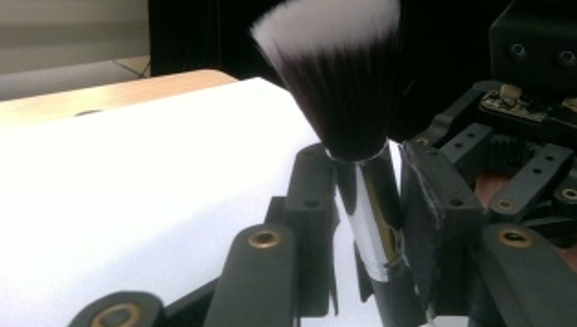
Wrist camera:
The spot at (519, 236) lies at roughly 2.5 in from the camera.
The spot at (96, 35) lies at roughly 64.7 in from the camera.
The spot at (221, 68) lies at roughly 61.5 in from the camera.
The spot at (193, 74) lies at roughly 25.7 in from the camera.
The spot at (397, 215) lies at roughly 3.7 in from the camera.
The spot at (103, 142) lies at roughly 15.9 in from the camera.
